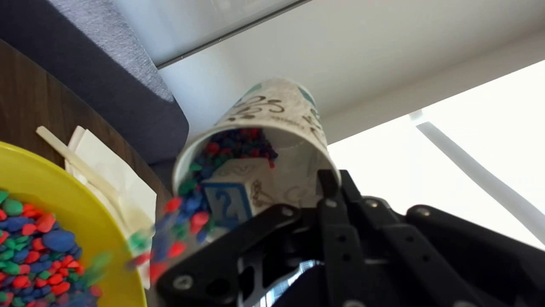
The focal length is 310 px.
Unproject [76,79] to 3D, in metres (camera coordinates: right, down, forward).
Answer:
(-0.710, -0.269, 1.117)

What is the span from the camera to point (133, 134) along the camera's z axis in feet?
4.208

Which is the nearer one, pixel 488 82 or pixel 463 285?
pixel 463 285

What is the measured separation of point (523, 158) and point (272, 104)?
149.9cm

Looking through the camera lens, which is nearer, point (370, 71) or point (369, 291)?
point (369, 291)

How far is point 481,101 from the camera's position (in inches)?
61.54

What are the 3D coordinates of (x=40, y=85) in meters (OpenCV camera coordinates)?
(-0.209, -0.062, 0.279)

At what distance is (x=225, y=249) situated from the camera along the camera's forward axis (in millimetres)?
98

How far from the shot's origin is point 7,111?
9.33 inches

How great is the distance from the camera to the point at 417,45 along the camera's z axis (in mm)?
1652

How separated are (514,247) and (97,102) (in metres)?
1.325

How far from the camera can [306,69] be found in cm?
165.9

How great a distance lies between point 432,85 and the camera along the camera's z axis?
1.667 metres

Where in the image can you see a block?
[241,191]

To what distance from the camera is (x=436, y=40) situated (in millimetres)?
1648

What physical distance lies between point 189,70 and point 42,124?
1.392 m

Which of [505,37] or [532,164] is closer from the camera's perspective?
[532,164]

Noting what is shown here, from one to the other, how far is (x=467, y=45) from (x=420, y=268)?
6.507 feet
